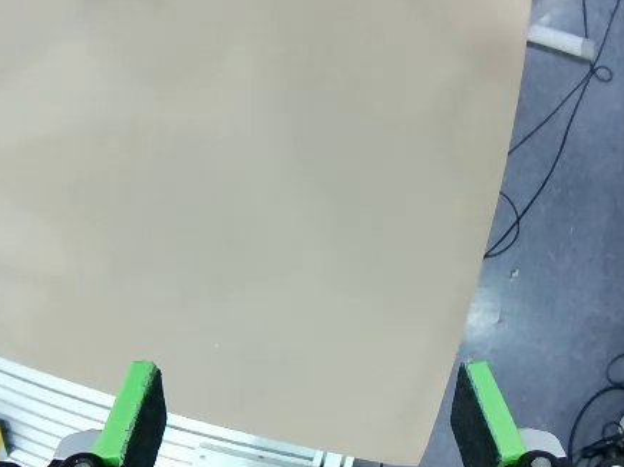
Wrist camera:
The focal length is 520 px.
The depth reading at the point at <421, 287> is 56.3 centimetres.
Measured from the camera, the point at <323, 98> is 54.7 centimetres away.
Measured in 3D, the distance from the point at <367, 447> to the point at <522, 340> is 103.9 centimetres.
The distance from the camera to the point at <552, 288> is 143.4 centimetres.
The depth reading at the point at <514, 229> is 142.2 centimetres.
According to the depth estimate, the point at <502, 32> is 52.7 centimetres from the camera.
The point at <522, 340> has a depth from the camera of 145.7 centimetres.
